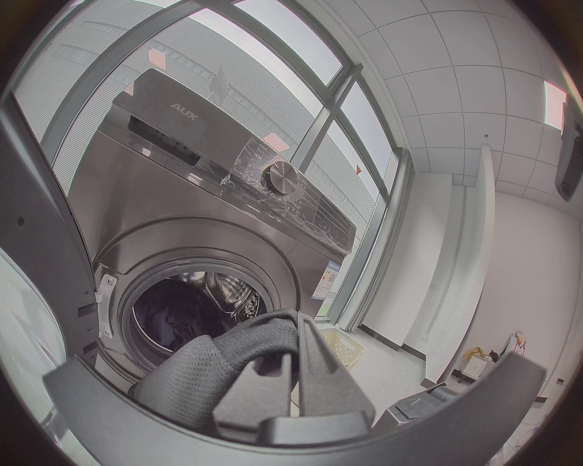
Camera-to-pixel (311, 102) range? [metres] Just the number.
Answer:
1.16
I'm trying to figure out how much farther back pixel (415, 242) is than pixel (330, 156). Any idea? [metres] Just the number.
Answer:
0.63
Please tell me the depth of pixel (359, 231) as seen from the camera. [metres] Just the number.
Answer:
1.98
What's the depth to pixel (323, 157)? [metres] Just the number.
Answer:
1.33
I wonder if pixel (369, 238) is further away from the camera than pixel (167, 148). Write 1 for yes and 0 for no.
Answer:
1
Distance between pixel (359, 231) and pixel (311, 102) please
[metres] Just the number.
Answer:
1.59
